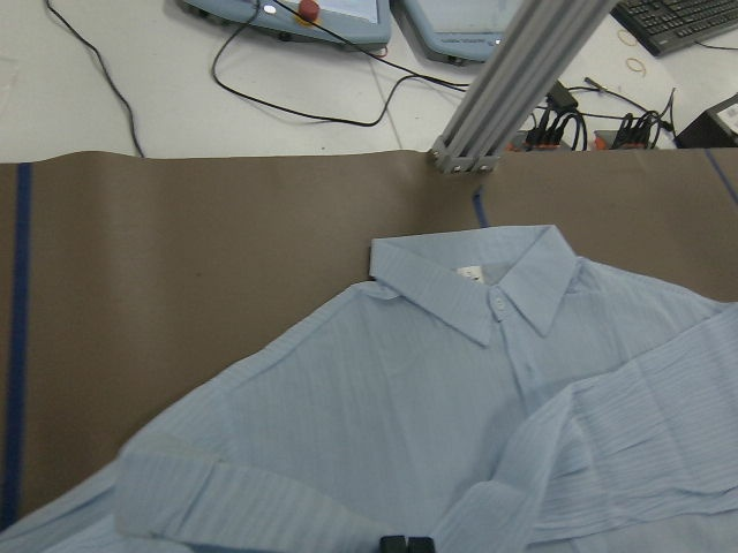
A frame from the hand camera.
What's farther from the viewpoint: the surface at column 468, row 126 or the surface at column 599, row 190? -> surface at column 599, row 190
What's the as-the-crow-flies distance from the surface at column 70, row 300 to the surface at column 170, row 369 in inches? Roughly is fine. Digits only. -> 3
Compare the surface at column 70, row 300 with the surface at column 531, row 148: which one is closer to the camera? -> surface at column 70, row 300
